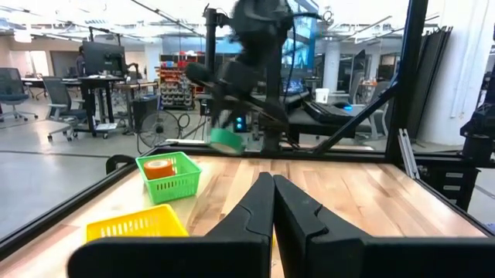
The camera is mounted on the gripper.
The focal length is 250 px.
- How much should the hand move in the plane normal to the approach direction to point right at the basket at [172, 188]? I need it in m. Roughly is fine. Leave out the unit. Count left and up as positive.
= (0.16, -0.19)
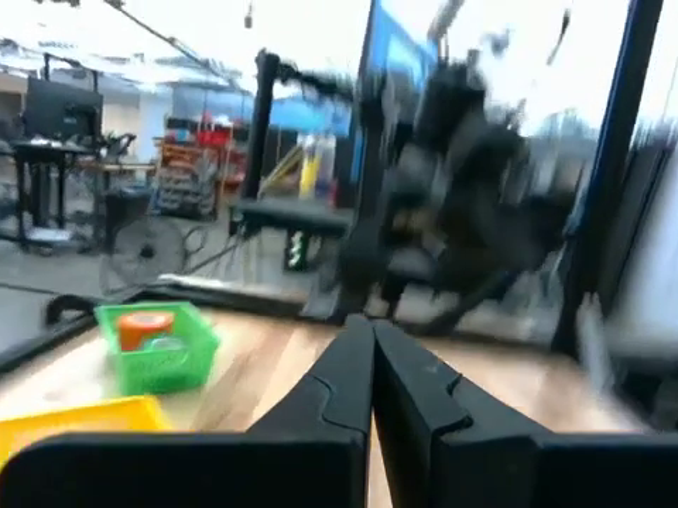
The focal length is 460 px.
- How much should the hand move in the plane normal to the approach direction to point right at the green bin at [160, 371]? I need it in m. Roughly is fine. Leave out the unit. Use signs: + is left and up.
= (0.18, -0.21)
